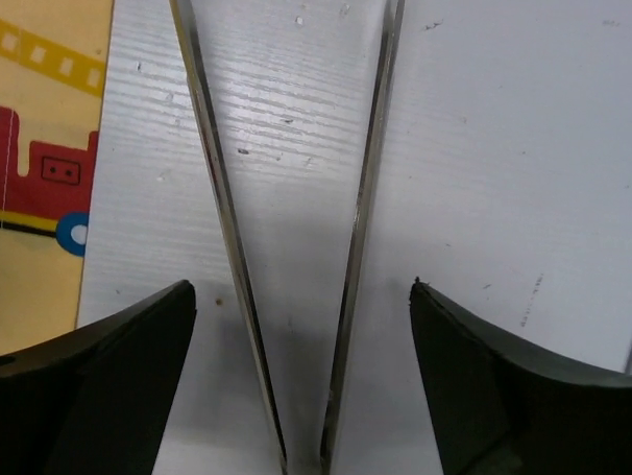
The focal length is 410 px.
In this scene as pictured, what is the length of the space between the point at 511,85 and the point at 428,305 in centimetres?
10.7

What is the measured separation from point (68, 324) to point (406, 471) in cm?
16.5

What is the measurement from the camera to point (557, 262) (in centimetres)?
18.1

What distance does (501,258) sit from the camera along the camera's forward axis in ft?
0.588

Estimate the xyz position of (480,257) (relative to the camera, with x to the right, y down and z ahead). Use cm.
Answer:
(7.2, 0.9, 17.8)

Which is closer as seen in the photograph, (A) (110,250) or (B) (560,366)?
(B) (560,366)

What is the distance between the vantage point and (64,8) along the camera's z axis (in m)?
0.155

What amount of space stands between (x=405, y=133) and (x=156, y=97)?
0.101m

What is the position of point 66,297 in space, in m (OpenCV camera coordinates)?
(-0.103, 0.025, 0.168)

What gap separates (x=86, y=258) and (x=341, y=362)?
0.381 feet

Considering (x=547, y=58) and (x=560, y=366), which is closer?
(x=560, y=366)

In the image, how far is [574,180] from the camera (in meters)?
0.177

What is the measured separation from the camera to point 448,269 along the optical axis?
0.178 meters

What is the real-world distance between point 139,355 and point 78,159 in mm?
98

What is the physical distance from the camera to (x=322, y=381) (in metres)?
0.180

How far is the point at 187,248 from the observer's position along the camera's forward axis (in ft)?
0.556

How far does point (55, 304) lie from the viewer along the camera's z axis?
0.168 meters

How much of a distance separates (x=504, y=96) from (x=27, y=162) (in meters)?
0.195

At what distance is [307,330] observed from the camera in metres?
0.177

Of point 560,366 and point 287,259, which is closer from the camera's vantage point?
point 560,366

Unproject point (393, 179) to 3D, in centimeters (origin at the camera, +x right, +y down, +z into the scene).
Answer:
(3.3, -2.4, 17.2)
